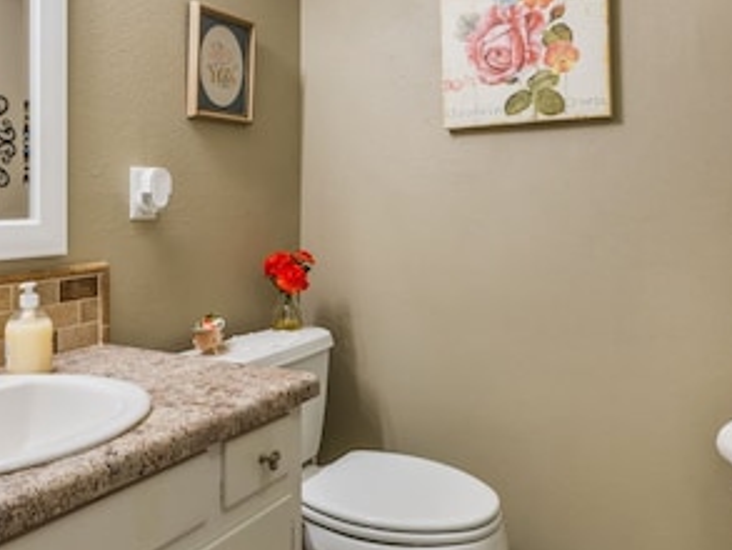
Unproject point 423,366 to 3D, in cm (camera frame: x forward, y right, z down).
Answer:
(207, 17, 26)

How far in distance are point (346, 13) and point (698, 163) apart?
1.12m

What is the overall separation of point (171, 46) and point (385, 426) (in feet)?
4.16

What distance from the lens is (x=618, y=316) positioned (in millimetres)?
1785

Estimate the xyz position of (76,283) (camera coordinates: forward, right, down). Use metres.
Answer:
(1.50, -0.63, 0.01)

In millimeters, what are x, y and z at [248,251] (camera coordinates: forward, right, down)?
(2024, -347, -79)

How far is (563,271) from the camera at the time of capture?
1.84m

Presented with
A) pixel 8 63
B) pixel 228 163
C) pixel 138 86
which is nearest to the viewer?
pixel 8 63

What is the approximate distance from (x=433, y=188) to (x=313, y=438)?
78 centimetres

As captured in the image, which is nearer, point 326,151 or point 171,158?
point 171,158

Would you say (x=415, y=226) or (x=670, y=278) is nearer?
(x=670, y=278)

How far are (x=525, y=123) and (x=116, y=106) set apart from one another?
105 cm

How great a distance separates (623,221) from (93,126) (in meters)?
1.32

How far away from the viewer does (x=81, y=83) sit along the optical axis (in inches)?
59.0

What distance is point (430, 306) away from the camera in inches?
80.4

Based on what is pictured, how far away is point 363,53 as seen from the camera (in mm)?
2064

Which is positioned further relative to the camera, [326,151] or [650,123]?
[326,151]

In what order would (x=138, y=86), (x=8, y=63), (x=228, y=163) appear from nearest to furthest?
(x=8, y=63), (x=138, y=86), (x=228, y=163)

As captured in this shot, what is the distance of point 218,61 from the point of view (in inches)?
72.3

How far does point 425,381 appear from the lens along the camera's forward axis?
2073 millimetres

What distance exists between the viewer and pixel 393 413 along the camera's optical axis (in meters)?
2.14

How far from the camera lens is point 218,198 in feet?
6.25

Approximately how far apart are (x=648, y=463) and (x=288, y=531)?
100 cm
